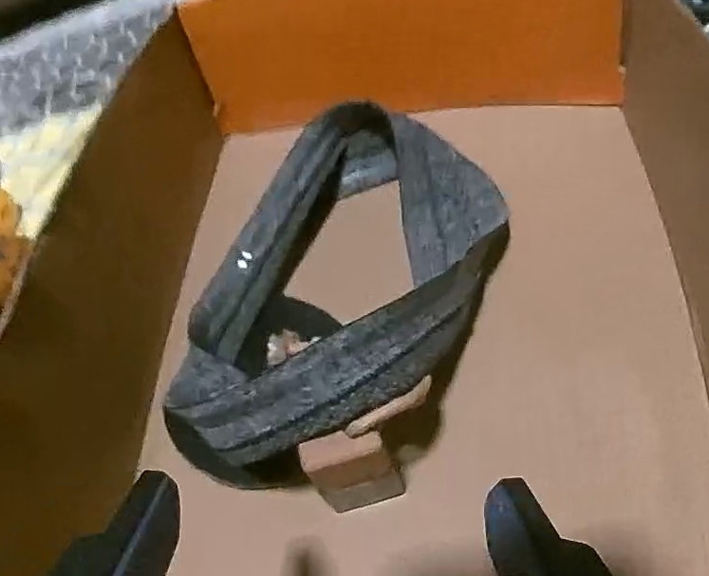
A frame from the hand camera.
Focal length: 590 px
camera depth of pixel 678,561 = 0.161 metres
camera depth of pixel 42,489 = 0.159 metres
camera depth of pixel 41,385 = 0.169 metres
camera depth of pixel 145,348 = 0.229 metres
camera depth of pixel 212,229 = 0.278 metres
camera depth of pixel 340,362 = 0.169 metres
